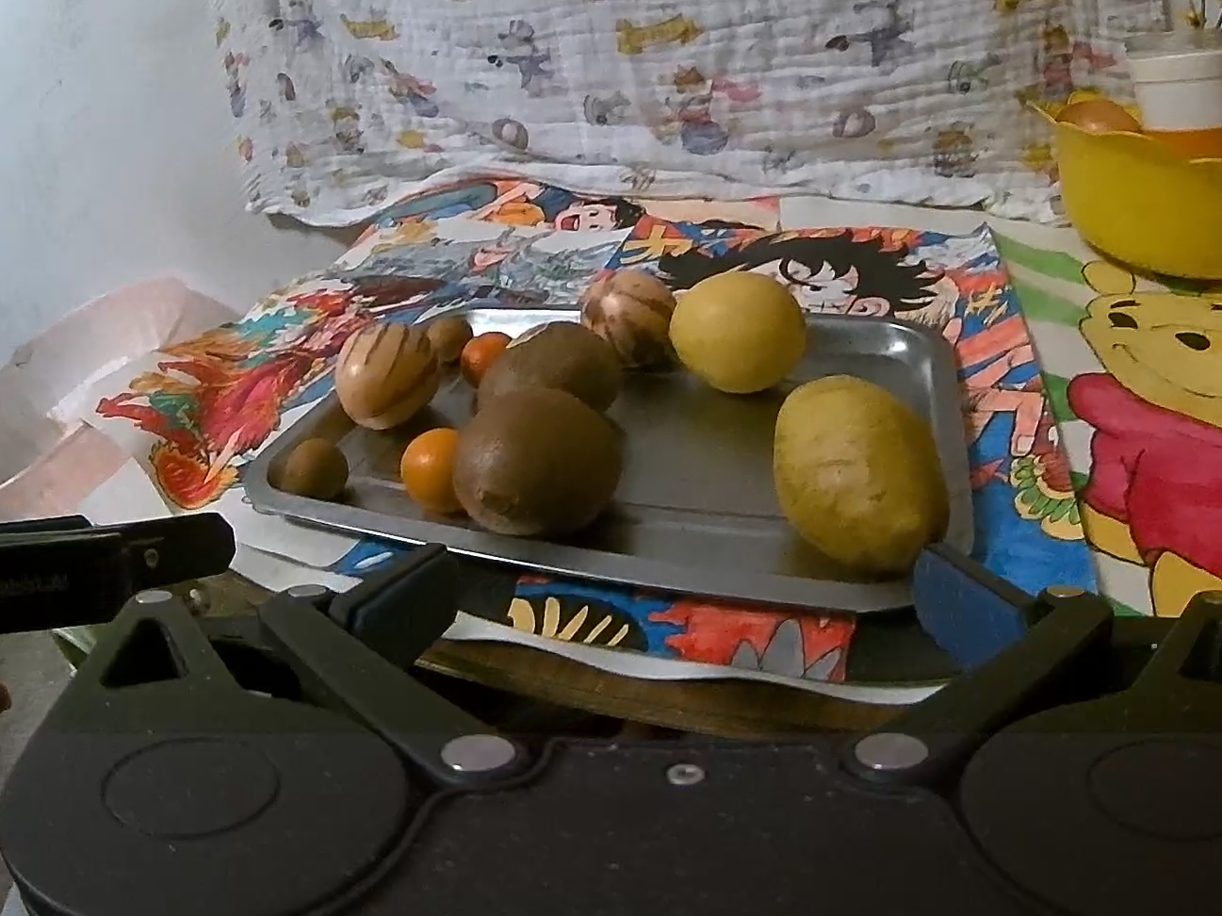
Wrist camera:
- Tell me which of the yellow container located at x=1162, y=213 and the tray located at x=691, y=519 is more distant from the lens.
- the yellow container
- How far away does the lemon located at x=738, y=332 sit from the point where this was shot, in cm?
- 31.1 cm
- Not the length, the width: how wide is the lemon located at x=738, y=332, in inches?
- 2.3 in
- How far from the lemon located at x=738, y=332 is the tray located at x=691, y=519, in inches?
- 3.6 in
